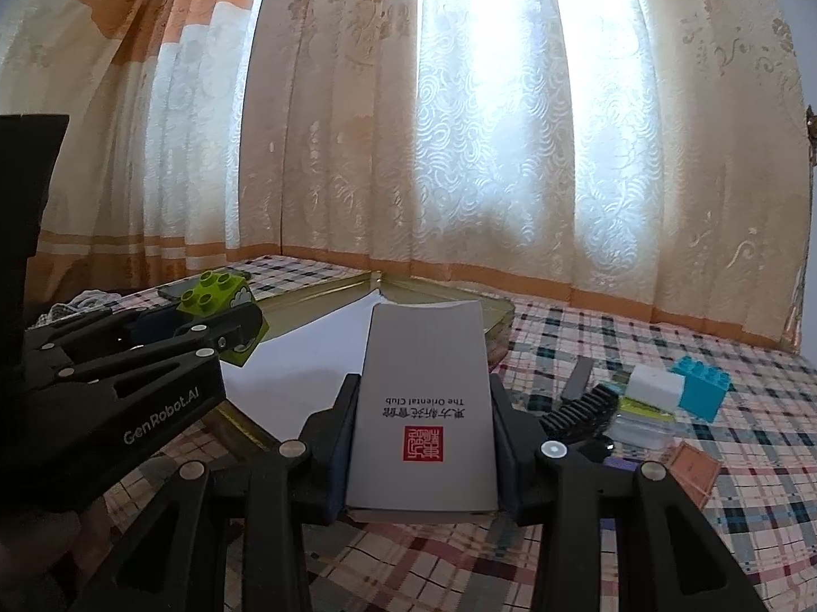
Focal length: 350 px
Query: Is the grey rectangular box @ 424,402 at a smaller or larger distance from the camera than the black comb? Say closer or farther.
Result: Closer.
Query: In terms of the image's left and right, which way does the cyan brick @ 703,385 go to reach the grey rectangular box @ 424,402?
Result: Left.
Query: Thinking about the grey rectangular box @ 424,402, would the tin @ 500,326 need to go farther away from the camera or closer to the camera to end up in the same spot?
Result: Closer.
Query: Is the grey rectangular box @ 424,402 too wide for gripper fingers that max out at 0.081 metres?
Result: Nope.
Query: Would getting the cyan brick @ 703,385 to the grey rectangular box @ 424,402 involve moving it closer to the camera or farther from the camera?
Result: Closer.
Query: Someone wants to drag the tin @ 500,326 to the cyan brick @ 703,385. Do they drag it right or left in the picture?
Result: Right.
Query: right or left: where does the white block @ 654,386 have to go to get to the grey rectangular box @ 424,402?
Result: Left.
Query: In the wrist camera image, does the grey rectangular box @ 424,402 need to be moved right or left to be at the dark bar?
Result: Right.
